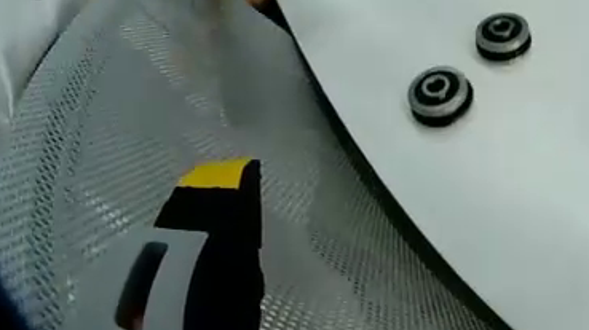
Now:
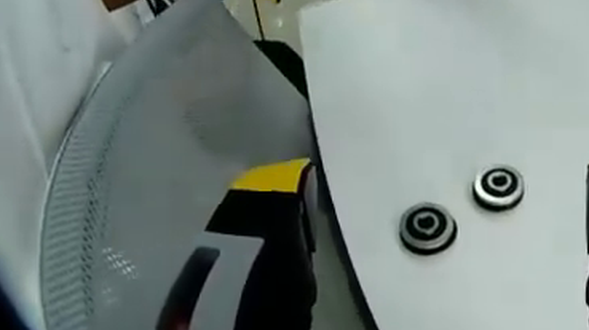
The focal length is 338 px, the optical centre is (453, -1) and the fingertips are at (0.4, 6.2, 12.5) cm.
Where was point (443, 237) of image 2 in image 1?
[458, 98]
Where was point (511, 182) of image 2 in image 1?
[514, 26]
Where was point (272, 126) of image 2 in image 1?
[253, 56]
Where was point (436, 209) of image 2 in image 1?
[444, 71]
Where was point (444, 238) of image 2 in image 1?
[459, 99]
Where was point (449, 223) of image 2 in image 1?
[461, 82]
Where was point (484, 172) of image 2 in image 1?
[483, 23]
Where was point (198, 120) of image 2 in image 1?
[172, 53]
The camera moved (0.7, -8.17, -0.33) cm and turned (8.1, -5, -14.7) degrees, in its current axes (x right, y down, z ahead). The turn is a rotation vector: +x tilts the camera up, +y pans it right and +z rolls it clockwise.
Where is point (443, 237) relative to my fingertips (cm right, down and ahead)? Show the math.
Match in image 1: (458, 98)
Lens distortion: too large to triangulate
Depth by eye ~ 20.4 cm
Right of the camera ~ -0.7 cm
Down from the camera ~ 17.5 cm
From the fingertips = (right, down, depth) - fingertips = (-0.7, 17.5, 20.4) - (0.4, 6.2, 12.5) = (-1.1, 11.3, 7.9) cm
Between the fingers? no
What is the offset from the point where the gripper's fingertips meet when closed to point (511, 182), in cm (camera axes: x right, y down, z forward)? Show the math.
Match in image 1: (514, 26)
Lens distortion: too large to triangulate
Depth by eye ~ 24.6 cm
Right of the camera ~ 4.8 cm
Down from the camera ~ 15.1 cm
From the fingertips = (right, down, depth) - fingertips = (4.8, 15.1, 24.6) - (0.4, 6.2, 12.5) = (4.4, 8.9, 12.1) cm
Between the fingers? no
